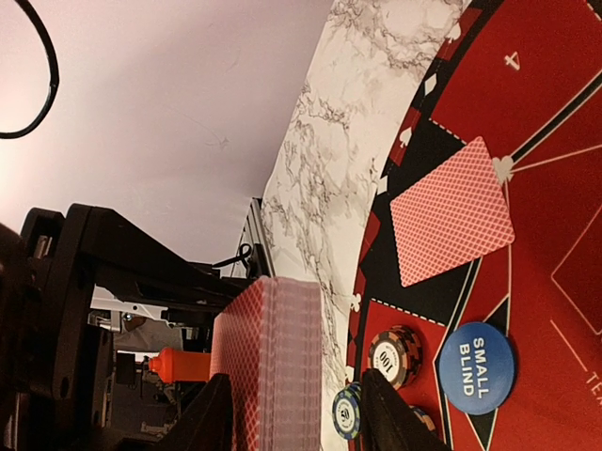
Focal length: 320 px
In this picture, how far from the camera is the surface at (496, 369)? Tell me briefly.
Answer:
Close to 12.2 cm.
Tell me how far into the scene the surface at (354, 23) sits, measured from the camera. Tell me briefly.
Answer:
It's roughly 31.8 cm from the lens.
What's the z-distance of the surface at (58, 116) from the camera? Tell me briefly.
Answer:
Close to 44.9 cm.
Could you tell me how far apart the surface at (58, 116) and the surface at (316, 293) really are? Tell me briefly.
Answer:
approx 59.0 cm
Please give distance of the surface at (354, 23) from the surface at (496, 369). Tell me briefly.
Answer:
Somewhere around 35.6 cm.
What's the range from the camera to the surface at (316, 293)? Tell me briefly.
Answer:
The surface at (316, 293) sits about 9.2 cm away.
